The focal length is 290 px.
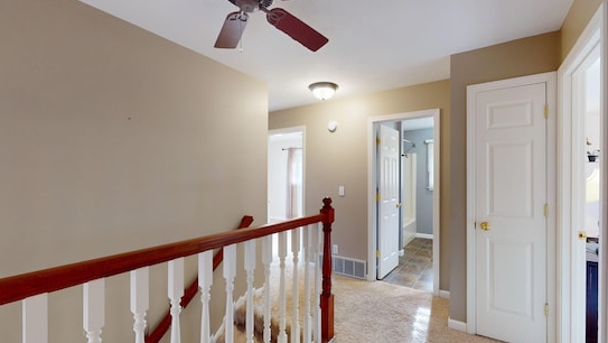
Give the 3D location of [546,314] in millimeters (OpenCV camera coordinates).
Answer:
(1711, 1005, 1916)

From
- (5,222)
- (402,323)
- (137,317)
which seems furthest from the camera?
(402,323)

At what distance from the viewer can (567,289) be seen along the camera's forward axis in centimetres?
178

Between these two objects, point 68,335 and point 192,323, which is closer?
point 68,335

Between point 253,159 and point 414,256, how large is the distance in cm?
308

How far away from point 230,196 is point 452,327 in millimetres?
2224

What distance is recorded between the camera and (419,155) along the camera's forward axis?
5.81 metres

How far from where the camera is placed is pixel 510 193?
2.05m

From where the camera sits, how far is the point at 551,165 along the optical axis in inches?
75.0

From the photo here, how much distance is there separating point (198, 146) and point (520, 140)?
8.23 ft

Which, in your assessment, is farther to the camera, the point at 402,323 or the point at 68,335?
the point at 402,323

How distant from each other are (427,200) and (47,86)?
575 cm

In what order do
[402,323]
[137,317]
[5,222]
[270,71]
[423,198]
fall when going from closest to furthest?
[137,317]
[5,222]
[402,323]
[270,71]
[423,198]

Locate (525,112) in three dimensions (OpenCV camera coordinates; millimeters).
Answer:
(1612, -425, 2009)

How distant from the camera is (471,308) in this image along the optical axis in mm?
2177

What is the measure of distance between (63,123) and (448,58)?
9.23 feet

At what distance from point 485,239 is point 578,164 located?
0.78 m

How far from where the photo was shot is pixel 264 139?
311cm

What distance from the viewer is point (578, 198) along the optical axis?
5.78ft

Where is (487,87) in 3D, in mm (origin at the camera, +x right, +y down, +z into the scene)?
(1418, -640, 2150)

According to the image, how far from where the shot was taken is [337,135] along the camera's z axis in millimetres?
3670

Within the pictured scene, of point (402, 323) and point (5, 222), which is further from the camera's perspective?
point (402, 323)

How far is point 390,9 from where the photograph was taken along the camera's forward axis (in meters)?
1.77
